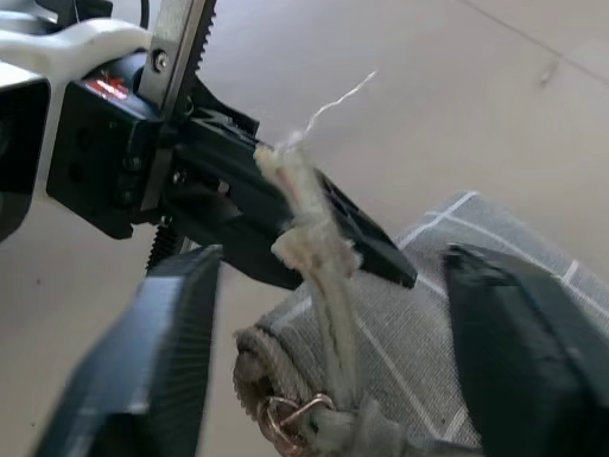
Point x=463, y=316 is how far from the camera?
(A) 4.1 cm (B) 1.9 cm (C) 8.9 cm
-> C
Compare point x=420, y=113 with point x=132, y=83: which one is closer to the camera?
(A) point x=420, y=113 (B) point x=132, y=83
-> B
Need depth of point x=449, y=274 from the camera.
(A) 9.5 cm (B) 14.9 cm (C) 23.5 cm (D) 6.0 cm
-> A
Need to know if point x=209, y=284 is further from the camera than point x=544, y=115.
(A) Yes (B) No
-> B
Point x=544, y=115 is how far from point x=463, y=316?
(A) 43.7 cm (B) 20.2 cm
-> B
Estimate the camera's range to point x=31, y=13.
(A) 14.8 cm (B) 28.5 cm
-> A
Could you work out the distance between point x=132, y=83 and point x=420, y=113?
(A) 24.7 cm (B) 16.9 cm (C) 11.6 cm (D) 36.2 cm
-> B
